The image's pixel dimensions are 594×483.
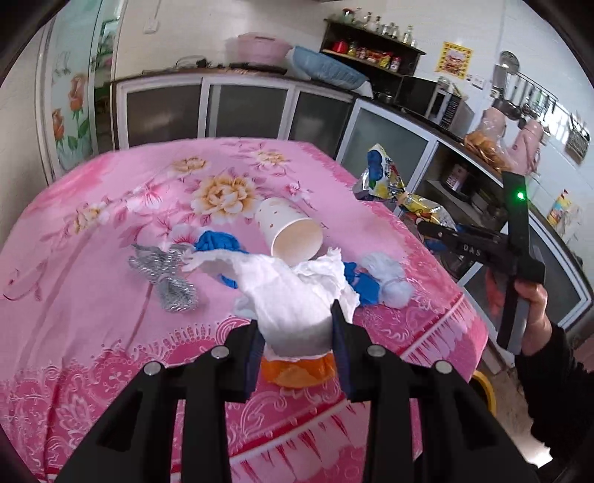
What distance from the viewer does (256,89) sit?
3.035 ft

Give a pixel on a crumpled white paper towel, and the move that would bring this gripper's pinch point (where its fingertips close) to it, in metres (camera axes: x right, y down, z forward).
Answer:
(293, 290), offset (-0.001, -0.017, -0.024)

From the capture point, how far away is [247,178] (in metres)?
0.431

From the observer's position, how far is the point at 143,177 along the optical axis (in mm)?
355

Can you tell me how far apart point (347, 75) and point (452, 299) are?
1.322 m

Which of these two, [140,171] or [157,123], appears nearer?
[140,171]

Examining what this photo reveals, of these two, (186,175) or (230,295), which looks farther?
(186,175)

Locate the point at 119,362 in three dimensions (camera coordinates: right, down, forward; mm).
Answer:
(-169, 104, 150)

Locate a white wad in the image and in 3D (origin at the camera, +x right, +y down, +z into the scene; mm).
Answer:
(386, 279), at (117, 34, 281)

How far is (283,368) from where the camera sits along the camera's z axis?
18.1cm

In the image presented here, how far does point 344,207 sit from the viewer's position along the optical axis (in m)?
0.446

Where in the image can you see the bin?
(485,390)

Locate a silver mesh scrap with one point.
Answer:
(167, 275)

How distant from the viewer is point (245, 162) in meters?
0.481

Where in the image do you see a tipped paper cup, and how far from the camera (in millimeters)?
(290, 234), 266 millimeters

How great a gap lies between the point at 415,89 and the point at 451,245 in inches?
53.63

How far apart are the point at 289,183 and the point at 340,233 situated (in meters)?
0.163

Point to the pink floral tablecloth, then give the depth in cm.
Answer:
(111, 230), 25.2 cm

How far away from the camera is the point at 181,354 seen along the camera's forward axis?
181 mm

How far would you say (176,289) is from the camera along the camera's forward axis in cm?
21.6

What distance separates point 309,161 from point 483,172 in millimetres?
841

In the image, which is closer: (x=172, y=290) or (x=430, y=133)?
(x=172, y=290)

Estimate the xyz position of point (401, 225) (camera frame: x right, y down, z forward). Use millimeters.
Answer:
(230, -61, 461)
